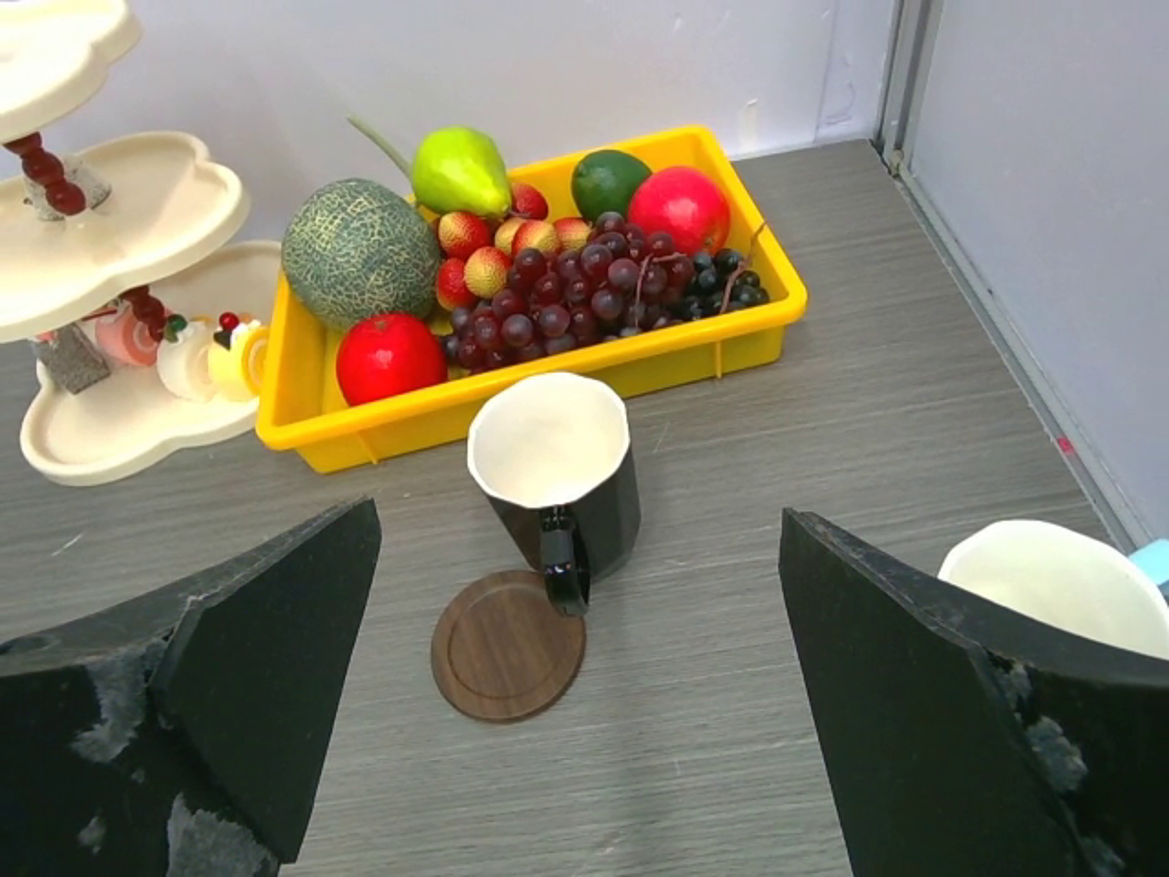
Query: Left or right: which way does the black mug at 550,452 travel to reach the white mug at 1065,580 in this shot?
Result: right
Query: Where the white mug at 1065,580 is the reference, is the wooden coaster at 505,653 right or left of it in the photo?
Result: left
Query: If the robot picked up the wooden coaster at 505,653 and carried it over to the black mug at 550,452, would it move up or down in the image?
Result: up
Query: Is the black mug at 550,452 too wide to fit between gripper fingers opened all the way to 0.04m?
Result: yes
